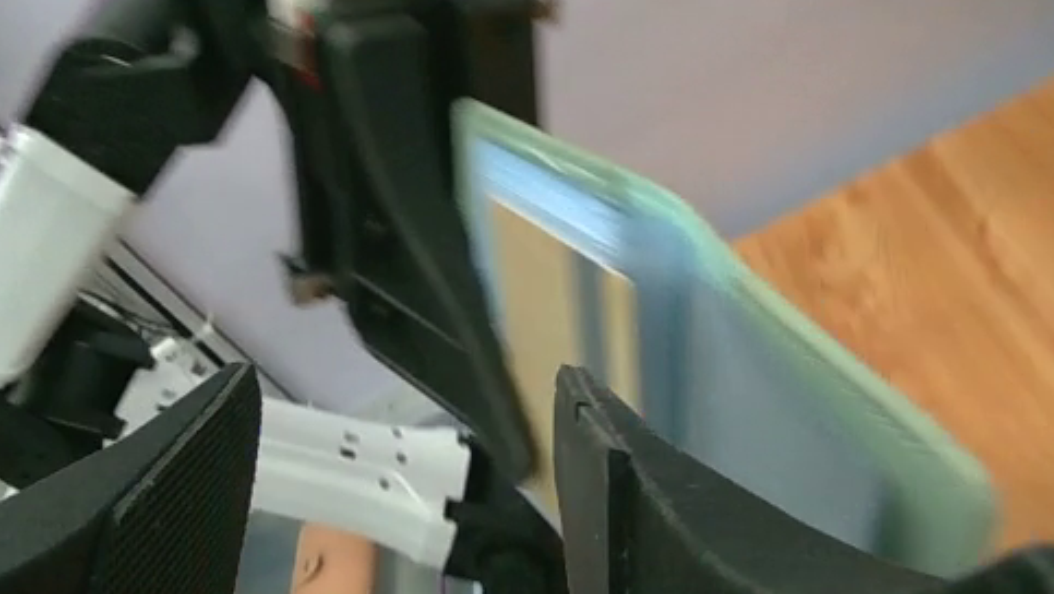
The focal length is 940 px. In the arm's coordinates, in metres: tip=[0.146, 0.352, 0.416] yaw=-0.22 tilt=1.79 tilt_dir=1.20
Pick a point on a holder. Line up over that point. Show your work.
Holder: at (817, 411)
Spot straight below the gripper: below the image
Gap right in the image ≈ 0.053 m
Gap up in the image ≈ -0.005 m, after correcting for the viewing angle (in raw pixels, the point is above the landing spot)
Image right, in the arm's axes = (cos(yaw), sin(yaw)) = (cos(-0.22), sin(-0.22)) = (0.976, -0.218)
Image up, in the arm's axes = (-sin(yaw), cos(yaw)) = (0.218, 0.976)
Move = gap right × image right + gap up × image up = 0.053 × (0.976, -0.218) + (-0.005) × (0.218, 0.976) = (0.051, -0.016) m
New position = tip + move = (0.146, 0.352) + (0.051, -0.016) = (0.197, 0.336) m
Distance to move = √(0.051² + (-0.016)²) = 0.053 m
Lined up already (within 0.02 m)? 0.053 ≥ 0.02, so no
